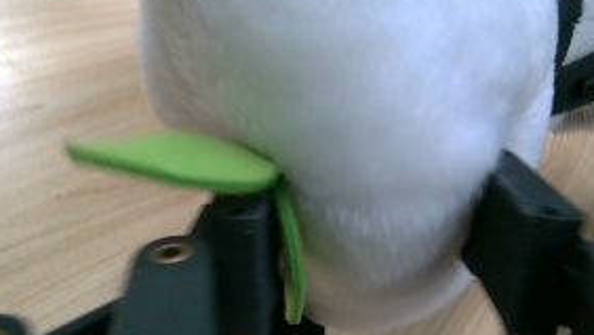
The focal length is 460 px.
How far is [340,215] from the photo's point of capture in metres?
0.087

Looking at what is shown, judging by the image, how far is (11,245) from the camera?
0.603ft

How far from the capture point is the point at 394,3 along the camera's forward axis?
0.276 feet

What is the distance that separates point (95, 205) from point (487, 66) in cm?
17.6

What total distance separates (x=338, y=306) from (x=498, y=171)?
0.147ft

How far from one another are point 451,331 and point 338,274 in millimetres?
149

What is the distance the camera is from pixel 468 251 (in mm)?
91

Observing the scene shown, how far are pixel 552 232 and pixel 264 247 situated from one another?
4.7 centimetres

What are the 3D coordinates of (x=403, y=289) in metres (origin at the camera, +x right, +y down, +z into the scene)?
(0.023, 0.026, 0.096)

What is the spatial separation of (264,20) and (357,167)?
0.106ft

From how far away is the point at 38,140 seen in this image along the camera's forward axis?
22.3 centimetres

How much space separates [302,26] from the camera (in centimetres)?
8.4

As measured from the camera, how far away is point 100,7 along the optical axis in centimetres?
31.6

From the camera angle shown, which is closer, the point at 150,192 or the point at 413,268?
the point at 413,268

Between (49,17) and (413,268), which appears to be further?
(49,17)

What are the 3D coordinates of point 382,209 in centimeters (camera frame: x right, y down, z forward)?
(1.6, 0.8, 8.6)

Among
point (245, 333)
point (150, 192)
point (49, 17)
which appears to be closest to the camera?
point (245, 333)

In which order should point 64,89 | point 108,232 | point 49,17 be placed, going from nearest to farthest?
point 108,232
point 64,89
point 49,17

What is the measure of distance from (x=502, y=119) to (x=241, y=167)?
5.5 centimetres

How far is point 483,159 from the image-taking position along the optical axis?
0.086 metres

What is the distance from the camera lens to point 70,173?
0.215 m

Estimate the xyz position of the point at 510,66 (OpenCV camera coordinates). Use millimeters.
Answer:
(46, -22, 96)
